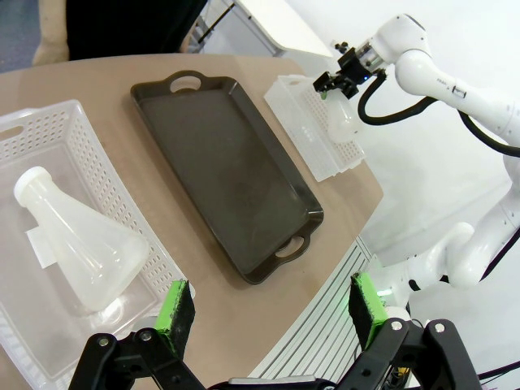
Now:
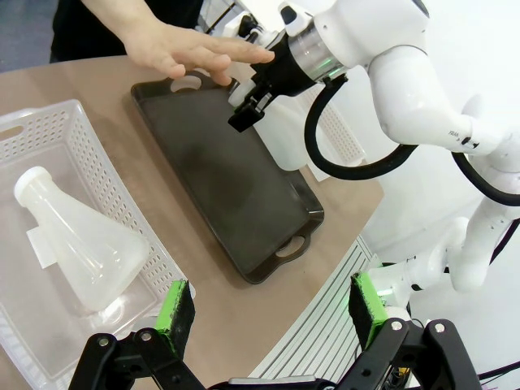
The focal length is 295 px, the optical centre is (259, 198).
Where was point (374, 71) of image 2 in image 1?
moved
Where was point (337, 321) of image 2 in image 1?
[337, 321]
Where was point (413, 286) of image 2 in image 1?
[412, 286]
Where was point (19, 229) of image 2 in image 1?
[19, 229]
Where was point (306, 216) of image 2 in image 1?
[306, 216]
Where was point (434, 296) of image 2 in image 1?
[433, 297]
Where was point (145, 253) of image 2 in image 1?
[145, 254]
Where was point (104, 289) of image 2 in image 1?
[104, 289]
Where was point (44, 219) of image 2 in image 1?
[44, 219]
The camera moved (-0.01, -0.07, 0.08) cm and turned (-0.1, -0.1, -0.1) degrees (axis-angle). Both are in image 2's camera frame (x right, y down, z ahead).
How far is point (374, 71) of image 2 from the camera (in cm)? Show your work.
In image 1: it moved, so can't triangulate
Estimated depth ≈ 31.9 cm
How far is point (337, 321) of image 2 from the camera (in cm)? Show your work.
In image 1: (337, 321)
Lens distortion: too large to triangulate
Estimated depth ≈ 75.1 cm
